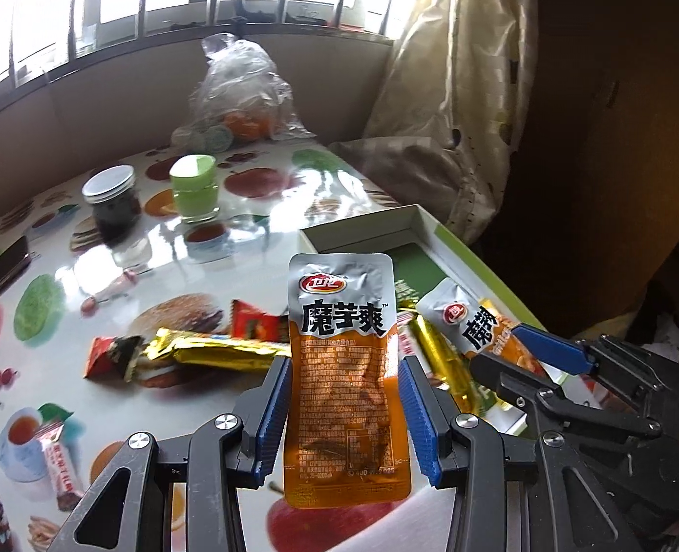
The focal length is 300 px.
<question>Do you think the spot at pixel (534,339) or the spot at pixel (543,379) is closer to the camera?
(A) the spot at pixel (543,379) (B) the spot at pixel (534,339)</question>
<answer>(A)</answer>
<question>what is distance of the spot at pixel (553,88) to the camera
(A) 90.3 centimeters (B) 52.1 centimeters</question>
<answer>(B)</answer>
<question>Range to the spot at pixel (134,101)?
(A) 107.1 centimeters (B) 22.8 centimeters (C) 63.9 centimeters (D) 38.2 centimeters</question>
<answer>(D)</answer>
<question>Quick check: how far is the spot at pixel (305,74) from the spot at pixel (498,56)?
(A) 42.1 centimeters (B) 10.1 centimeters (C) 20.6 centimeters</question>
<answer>(A)</answer>
